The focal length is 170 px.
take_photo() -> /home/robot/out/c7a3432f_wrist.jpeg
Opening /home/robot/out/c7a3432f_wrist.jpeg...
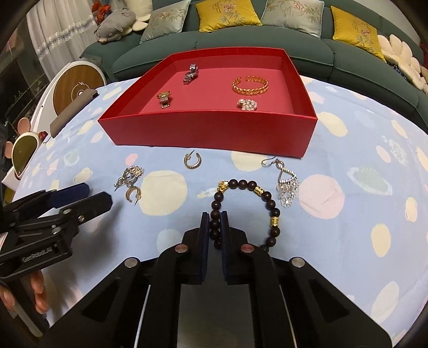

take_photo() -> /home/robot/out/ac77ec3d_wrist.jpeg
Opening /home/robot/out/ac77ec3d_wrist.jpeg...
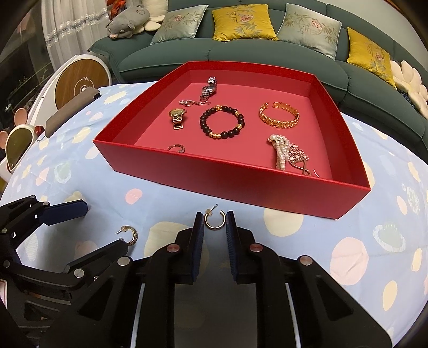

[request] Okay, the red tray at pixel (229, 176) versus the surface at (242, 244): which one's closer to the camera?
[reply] The surface at (242, 244)
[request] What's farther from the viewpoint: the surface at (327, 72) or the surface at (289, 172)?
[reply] The surface at (327, 72)
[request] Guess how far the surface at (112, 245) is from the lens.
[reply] 9.0 cm
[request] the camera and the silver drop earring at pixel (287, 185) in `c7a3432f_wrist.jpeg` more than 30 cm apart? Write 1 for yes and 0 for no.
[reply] 0
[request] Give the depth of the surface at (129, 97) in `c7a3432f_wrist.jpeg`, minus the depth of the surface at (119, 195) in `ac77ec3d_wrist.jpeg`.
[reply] 6.0 cm
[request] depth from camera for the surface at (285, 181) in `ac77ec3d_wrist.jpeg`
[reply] 9.5 cm
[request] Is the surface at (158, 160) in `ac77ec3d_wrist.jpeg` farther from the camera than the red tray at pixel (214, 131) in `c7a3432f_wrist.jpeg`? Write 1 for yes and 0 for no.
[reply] 0
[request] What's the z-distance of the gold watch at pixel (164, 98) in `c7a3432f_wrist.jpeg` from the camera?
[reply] 22.5 cm
